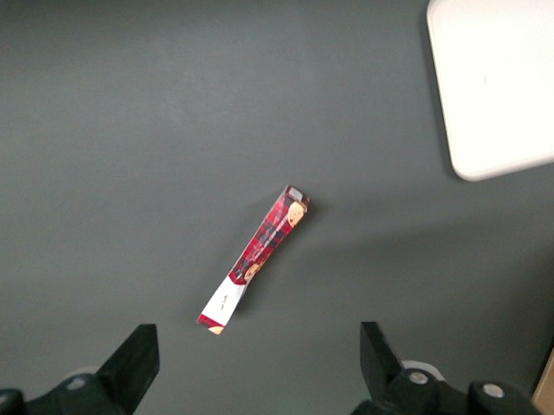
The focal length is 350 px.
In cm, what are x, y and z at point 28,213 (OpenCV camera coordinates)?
(-41.0, 1.0, 57.3)

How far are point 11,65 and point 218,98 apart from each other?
312 millimetres

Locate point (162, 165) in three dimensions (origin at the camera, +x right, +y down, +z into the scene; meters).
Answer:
(-0.179, -0.066, 0.545)

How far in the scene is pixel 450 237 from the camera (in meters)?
0.547

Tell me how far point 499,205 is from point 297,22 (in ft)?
1.347

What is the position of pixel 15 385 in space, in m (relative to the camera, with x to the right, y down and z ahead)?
(-0.487, 0.331, 0.648)

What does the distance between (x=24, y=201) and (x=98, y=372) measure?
57.9cm

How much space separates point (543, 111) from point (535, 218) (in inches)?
6.38

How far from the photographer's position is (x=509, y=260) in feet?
1.806

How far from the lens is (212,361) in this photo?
2.032 ft

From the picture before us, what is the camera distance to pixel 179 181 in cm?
55.0

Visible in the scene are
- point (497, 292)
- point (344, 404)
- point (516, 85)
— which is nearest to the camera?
point (516, 85)

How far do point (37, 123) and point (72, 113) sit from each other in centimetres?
6.0

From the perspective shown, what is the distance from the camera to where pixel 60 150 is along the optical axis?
0.548m

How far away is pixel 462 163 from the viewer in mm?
520

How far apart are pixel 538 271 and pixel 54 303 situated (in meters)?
0.820

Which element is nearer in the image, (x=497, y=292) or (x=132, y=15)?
(x=132, y=15)

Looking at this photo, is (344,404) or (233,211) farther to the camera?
(344,404)

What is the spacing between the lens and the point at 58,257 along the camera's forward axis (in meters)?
0.588

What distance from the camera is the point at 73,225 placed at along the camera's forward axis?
0.575m

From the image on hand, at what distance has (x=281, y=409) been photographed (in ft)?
2.081

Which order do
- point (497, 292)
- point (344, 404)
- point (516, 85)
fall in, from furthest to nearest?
point (344, 404) > point (497, 292) > point (516, 85)

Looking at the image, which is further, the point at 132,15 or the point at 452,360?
the point at 452,360
